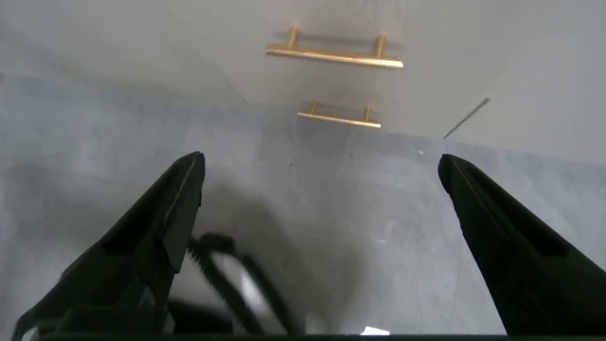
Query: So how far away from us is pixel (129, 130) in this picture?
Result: approx. 834mm
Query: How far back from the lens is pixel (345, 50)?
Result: approx. 360mm
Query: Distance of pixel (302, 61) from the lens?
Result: approx. 397mm
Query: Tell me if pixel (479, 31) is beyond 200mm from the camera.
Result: yes
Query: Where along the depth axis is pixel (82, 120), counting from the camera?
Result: approx. 865mm
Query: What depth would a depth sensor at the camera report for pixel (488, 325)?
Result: approx. 602mm
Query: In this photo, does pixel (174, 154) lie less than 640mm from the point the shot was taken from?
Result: no
